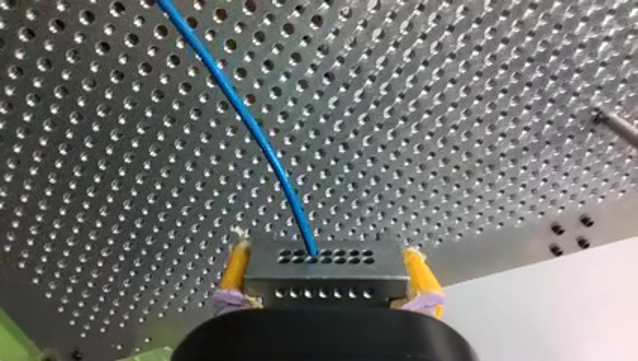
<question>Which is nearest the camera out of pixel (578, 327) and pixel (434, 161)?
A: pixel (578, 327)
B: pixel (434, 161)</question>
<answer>B: pixel (434, 161)</answer>
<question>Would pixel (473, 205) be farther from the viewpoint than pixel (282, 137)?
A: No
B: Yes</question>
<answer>B: Yes</answer>
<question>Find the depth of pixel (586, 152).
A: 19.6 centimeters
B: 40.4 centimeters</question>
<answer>B: 40.4 centimeters</answer>
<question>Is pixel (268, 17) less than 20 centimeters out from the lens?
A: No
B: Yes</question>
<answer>A: No</answer>
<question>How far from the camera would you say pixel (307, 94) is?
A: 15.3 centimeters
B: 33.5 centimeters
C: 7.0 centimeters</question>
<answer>B: 33.5 centimeters</answer>
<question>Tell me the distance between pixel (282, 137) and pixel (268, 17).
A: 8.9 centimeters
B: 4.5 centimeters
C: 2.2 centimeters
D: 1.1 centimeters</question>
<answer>A: 8.9 centimeters</answer>
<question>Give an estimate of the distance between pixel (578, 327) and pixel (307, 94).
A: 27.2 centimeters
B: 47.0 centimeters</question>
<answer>B: 47.0 centimeters</answer>
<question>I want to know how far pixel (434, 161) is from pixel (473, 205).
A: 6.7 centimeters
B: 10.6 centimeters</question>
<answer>A: 6.7 centimeters</answer>
